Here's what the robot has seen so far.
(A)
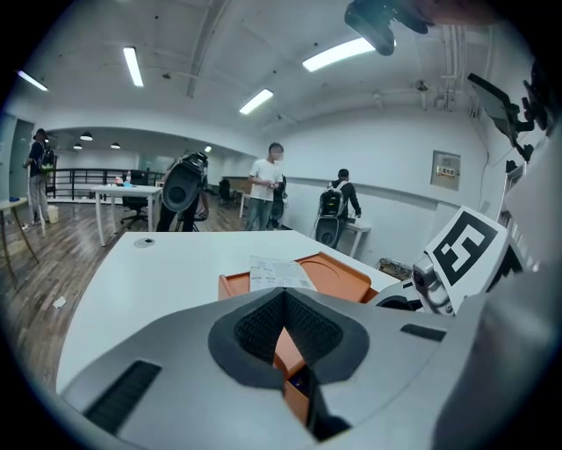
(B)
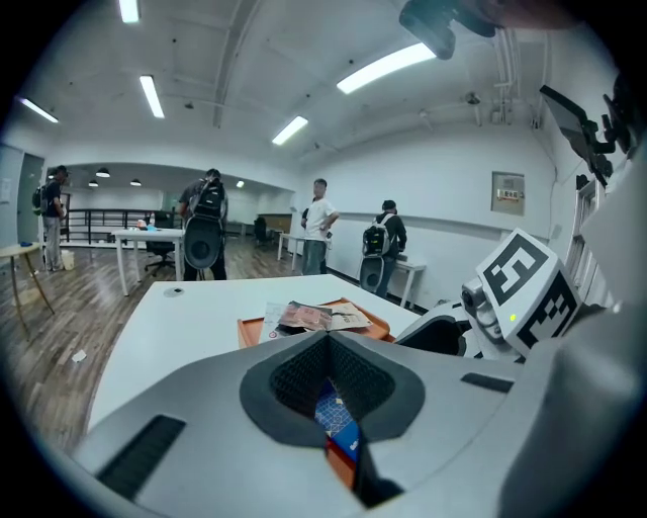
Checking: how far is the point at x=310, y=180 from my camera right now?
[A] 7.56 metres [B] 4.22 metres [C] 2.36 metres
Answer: B
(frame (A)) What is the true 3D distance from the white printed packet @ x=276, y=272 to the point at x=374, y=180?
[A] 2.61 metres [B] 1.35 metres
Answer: A
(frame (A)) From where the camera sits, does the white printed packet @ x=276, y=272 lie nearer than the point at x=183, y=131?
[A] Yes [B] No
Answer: A
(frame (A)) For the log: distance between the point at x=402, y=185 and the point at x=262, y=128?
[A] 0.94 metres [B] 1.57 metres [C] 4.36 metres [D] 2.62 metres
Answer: C
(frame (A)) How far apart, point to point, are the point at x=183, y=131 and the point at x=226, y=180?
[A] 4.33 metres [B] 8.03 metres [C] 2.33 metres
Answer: C
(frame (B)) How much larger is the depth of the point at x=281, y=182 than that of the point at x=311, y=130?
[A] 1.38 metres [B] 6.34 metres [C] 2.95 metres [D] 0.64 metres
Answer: A
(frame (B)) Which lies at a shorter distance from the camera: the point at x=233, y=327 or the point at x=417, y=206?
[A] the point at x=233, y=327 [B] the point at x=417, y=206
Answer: A
